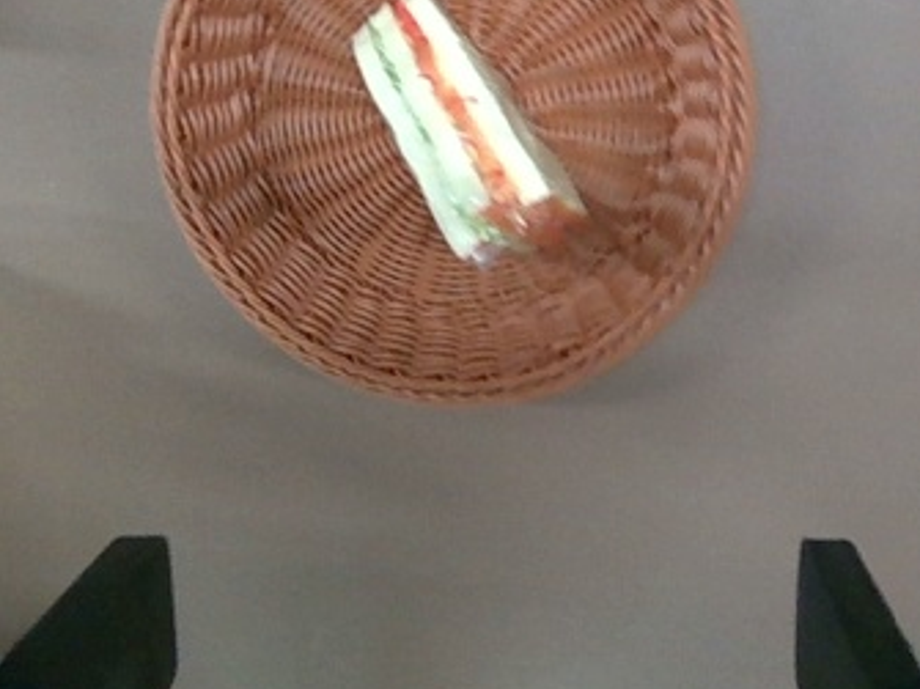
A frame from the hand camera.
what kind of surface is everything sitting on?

a plain grey surface

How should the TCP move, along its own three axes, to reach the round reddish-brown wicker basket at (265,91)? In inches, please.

5.8 in to the left; 2.0 in up; 16.1 in forward

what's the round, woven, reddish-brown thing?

a wicker basket

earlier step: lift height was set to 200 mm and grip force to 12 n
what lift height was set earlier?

200 mm

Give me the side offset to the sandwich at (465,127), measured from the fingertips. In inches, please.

1.3 in to the left

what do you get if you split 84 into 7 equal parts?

each part is 12.

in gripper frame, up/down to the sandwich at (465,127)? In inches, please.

1.5 in up

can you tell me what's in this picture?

a wrapped sandwich sits in a round wicker basket on a grey surface, with two dark gripper fingers at the bottom corners.

